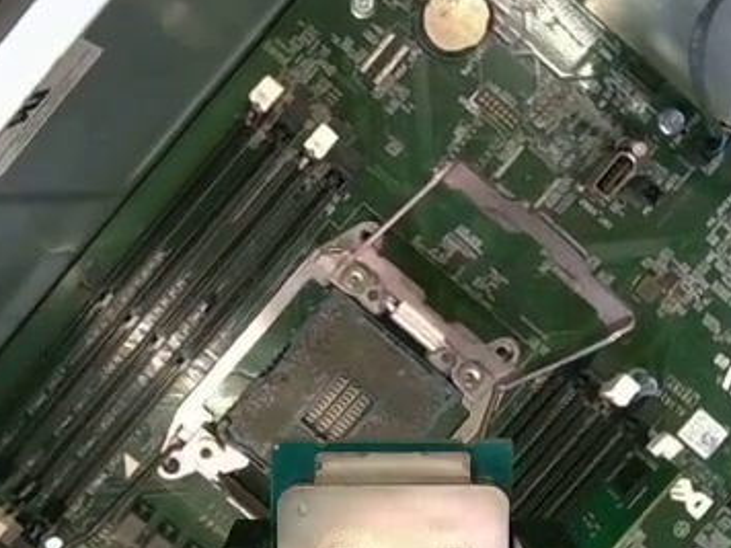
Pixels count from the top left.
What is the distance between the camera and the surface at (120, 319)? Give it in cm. ~24.7 cm
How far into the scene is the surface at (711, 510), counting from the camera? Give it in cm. ~26.8 cm
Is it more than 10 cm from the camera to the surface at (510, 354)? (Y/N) Y
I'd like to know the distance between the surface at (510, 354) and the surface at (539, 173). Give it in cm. ~5.7 cm
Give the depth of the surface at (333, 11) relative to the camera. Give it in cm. ~24.4 cm
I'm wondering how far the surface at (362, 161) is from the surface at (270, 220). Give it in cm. ~3.4 cm
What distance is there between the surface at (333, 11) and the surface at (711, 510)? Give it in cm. ~19.9 cm
